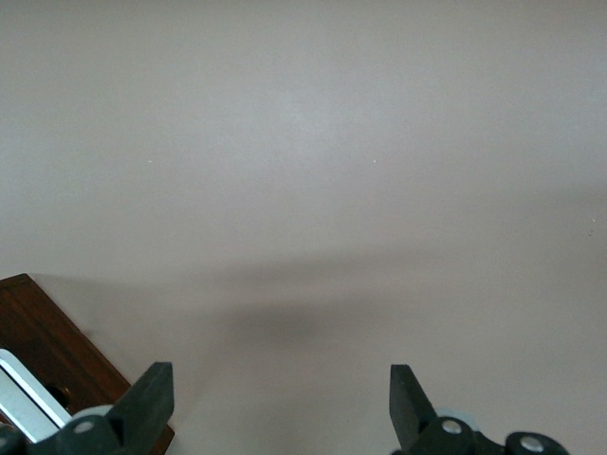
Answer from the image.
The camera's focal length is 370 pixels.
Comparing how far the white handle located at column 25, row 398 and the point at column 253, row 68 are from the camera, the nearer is the white handle located at column 25, row 398.
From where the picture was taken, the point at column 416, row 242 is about 22.3 inches away.
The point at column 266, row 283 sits 22.7 inches from the camera.
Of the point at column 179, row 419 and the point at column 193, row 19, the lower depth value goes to the point at column 193, row 19.
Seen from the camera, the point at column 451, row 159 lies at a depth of 21.5 inches.
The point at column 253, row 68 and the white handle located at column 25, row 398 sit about 19.9 inches from each other.
